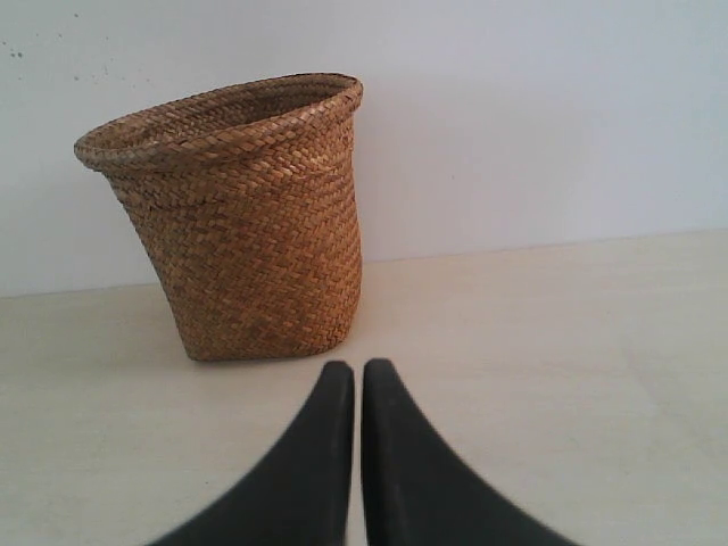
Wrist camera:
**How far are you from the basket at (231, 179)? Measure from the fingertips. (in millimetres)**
353

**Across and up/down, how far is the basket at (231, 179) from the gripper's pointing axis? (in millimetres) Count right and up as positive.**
(-100, -31)

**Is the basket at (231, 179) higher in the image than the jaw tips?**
yes

